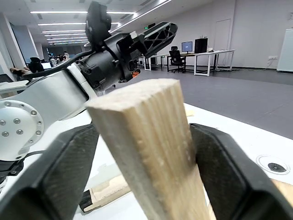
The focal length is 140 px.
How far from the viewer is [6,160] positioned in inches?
7.00

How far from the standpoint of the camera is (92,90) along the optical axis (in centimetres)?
18.8

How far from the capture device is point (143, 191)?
0.240 feet

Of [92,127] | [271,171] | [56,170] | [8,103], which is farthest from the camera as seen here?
[271,171]

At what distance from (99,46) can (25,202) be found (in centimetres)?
18.7

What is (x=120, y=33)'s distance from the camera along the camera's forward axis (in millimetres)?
183

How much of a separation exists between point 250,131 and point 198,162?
39.0 centimetres

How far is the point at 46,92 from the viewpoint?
0.169 meters

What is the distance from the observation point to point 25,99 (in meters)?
0.165

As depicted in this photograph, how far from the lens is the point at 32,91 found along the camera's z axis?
0.546 feet

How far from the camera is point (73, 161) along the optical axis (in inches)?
2.51

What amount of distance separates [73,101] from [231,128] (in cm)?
40.1

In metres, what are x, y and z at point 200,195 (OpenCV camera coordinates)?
(0.035, 0.050, 0.089)

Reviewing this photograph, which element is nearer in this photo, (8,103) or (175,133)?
(175,133)

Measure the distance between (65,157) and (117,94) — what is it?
36 millimetres

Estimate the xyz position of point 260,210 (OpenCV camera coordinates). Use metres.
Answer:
(0.038, 0.031, 0.045)

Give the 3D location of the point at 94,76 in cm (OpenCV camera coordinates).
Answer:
(-6.7, -5.5, 18.0)

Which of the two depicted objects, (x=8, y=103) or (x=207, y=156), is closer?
(x=207, y=156)

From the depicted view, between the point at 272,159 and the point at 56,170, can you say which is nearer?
the point at 56,170

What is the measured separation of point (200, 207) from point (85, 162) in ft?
0.259

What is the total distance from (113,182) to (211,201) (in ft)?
0.773

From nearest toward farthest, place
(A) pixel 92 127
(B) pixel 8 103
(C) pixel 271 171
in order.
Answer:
(A) pixel 92 127
(B) pixel 8 103
(C) pixel 271 171

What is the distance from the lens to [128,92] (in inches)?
2.64
